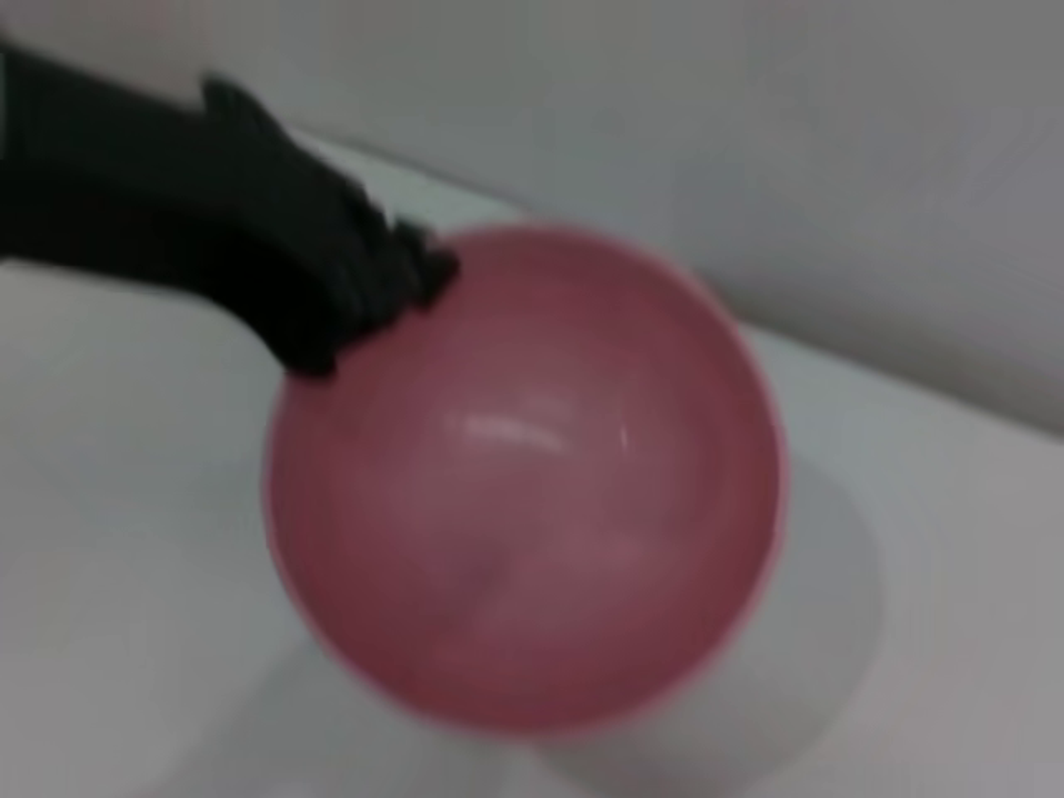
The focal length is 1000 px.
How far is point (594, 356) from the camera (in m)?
0.327
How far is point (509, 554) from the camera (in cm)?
32.1
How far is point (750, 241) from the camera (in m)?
0.468
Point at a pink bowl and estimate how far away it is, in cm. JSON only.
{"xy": [526, 497], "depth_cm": 32.7}
